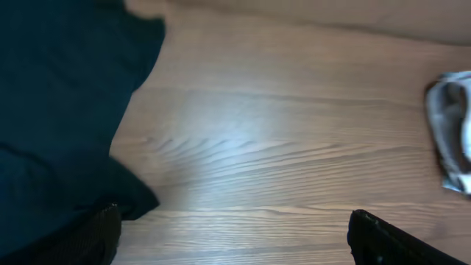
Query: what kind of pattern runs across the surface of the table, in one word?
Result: woodgrain
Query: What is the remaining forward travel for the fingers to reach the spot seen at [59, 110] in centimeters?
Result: 26.6
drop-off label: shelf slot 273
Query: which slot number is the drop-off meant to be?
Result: it should go to shelf slot 273.
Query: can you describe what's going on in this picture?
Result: it's a view looking down at a brown wooden surface, with a dark, fabric-like thing spread over the left side and a white and dark item partly cut off at the right edge. two dark gripper tips poke in at the bottom, and the middle of the surface is clear.
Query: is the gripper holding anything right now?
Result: no, there's nothing between the two dark fingertips at the bottom.
